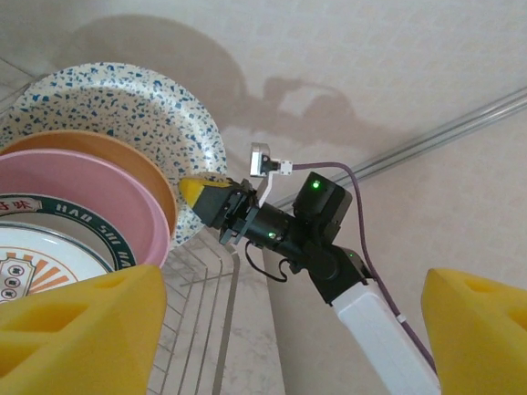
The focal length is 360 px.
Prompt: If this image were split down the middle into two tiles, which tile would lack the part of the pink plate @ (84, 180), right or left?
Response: Right.

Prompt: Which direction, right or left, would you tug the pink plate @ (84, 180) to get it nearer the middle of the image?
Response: Right.

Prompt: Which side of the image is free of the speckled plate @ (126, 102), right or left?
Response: Right.

